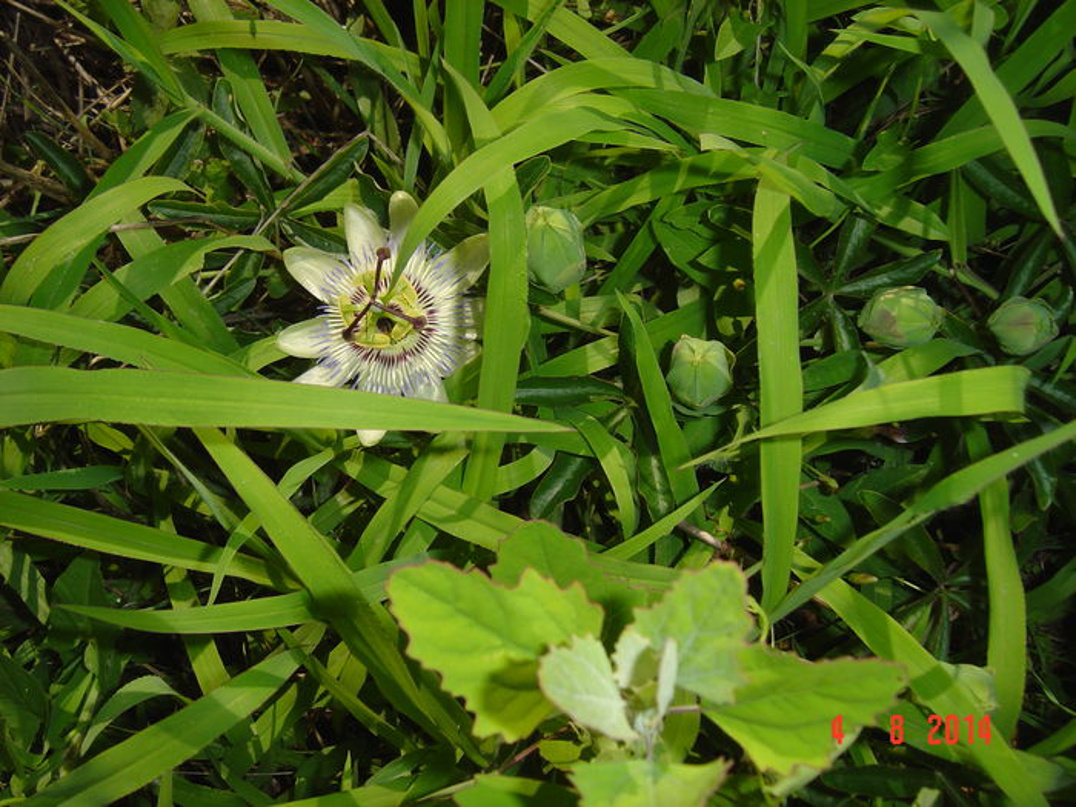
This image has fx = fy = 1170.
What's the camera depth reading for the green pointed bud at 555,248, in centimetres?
roughly 41.6 cm
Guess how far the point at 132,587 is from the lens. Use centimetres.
roughly 51.5 cm
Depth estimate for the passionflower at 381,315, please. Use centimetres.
roughly 46.5 cm
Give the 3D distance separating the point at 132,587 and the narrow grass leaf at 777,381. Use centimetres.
roughly 29.4 cm
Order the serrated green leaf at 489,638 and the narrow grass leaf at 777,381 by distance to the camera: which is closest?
the serrated green leaf
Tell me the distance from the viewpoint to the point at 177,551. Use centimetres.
roughly 44.8 cm
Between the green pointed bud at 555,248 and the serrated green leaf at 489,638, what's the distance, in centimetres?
roughly 16.1 cm
